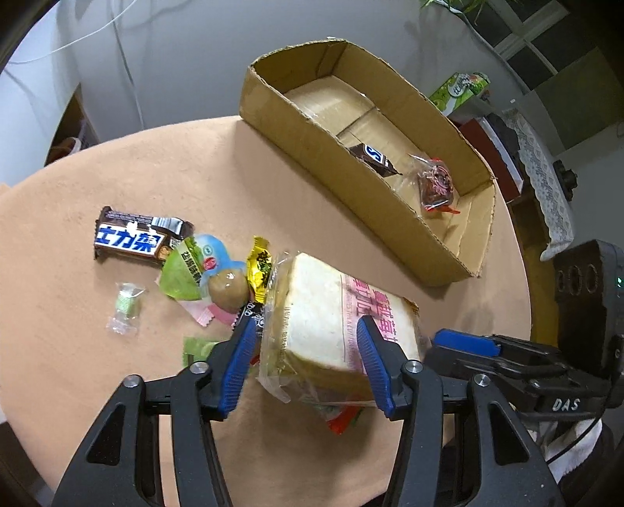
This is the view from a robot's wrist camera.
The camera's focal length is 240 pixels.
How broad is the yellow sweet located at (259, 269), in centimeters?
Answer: 1.7 centimeters.
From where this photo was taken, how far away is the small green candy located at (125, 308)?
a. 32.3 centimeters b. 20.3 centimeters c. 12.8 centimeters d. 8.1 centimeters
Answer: c
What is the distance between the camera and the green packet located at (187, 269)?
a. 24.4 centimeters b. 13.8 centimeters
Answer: b
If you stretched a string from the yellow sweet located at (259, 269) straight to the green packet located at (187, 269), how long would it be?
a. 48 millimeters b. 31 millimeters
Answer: a
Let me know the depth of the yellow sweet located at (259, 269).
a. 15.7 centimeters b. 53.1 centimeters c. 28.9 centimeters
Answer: a
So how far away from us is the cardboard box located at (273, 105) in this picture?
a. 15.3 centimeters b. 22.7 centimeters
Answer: a
